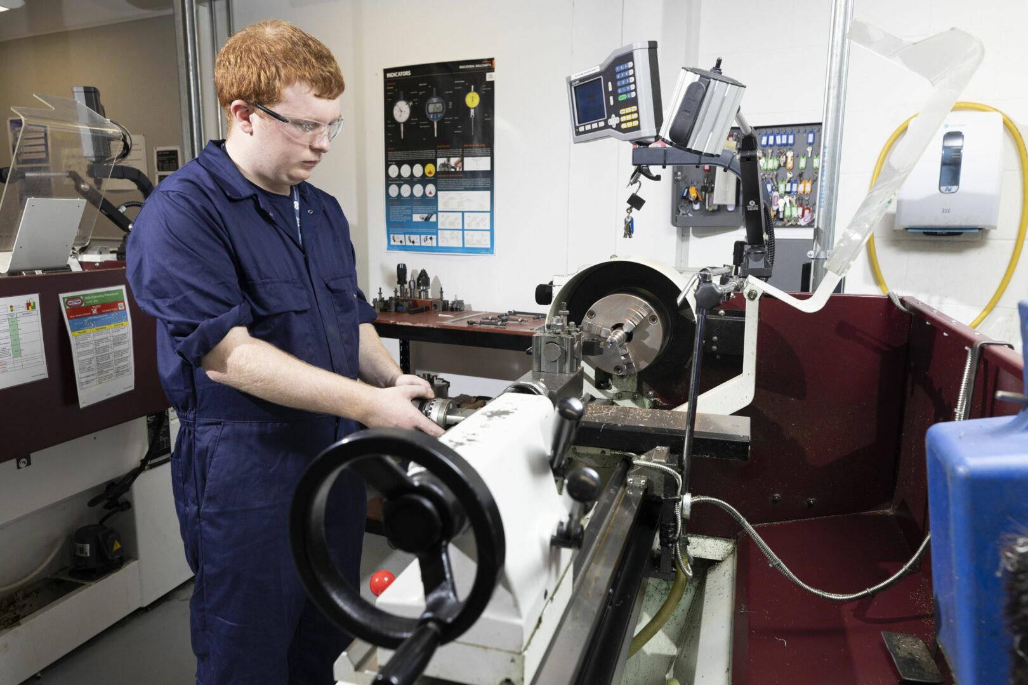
The estimate for the length of the metal shaft at (x=692, y=399) is 0.3 m.
From where the picture was taken, the metal shaft at (x=692, y=399) is about 1.5 m away.
When the flexible metal conduit at (x=792, y=577) and the machine lever at (x=583, y=500) are compared by camera distance, the farther is the flexible metal conduit.
